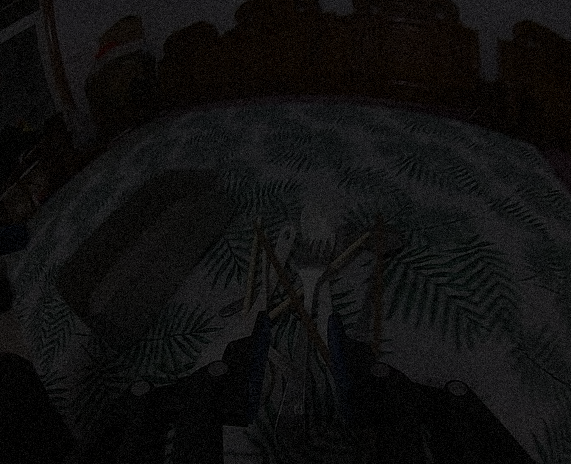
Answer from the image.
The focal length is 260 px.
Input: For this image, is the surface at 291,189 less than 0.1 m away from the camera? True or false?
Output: false
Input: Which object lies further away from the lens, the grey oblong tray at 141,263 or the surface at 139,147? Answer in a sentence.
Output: Of the grey oblong tray at 141,263 and the surface at 139,147, the more distant from the viewpoint is the surface at 139,147.
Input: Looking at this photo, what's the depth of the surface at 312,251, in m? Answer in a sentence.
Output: From where the picture was taken, the surface at 312,251 is about 0.22 m away.
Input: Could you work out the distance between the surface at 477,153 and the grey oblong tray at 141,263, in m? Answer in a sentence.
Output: A string stretched from the surface at 477,153 to the grey oblong tray at 141,263 would measure 0.53 m.
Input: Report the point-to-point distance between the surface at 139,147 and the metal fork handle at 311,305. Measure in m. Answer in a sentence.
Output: The distance separating the surface at 139,147 and the metal fork handle at 311,305 is roughly 0.74 m.
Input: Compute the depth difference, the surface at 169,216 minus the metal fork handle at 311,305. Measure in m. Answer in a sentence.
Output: The difference in camera distance, the surface at 169,216 minus the metal fork handle at 311,305, is 0.14 m.
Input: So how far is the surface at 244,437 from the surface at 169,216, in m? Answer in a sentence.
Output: As the crow flies, the surface at 244,437 to the surface at 169,216 is 0.28 m.
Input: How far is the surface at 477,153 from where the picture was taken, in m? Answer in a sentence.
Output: From where the picture was taken, the surface at 477,153 is about 0.36 m away.
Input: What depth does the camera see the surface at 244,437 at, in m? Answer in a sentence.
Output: The distance from the camera to the surface at 244,437 is 0.13 m.
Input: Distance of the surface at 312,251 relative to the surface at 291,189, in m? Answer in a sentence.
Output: The actual distance between the surface at 291,189 and the surface at 312,251 is close to 0.13 m.
